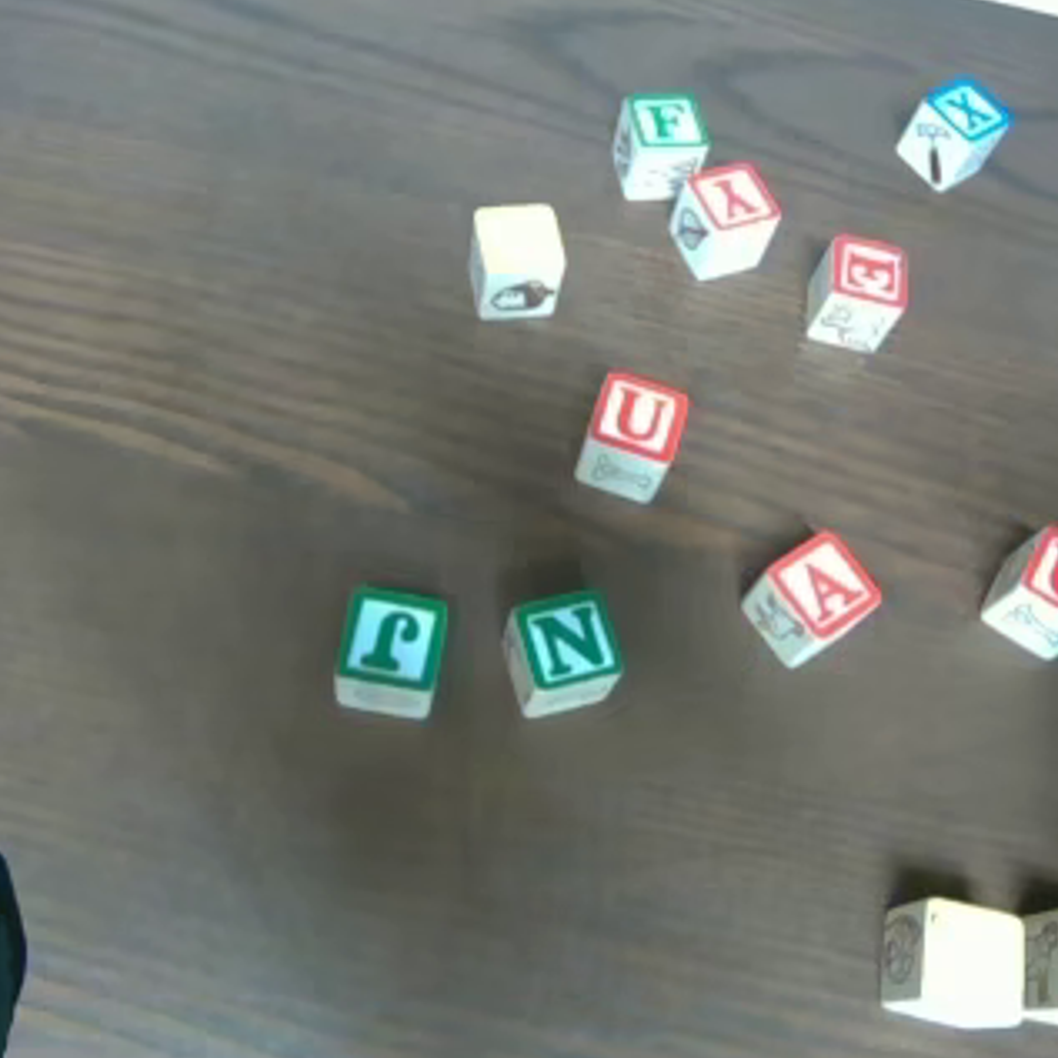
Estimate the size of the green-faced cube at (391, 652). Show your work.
True size ≈ 3.8 cm
Opposite edges: (379, 713), (403, 595)
Size in the image = √((403 − 379)² + (713 − 595)²) = 120 px
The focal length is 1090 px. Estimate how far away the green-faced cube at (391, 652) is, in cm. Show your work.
Depth = focal length × true size / size in the image = 1090 × 3.8 / 120 = 34.5 cm
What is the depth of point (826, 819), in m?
0.353
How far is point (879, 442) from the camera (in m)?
0.421
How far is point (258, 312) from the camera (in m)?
0.409
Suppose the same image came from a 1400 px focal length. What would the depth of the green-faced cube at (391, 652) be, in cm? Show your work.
Depth = focal length × true size / size in the image = 1400 × 3.8 / 120 = 44.3 cm
